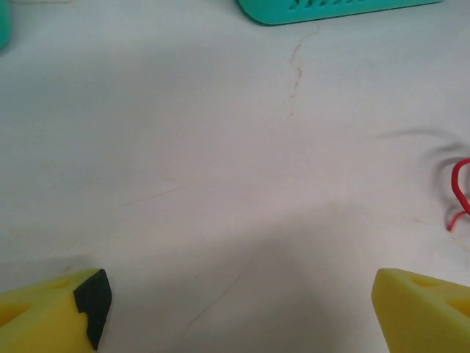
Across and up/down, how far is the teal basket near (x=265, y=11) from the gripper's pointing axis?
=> Right: 1.4 cm, then up: 8.5 cm.
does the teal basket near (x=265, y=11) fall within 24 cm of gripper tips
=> Yes.
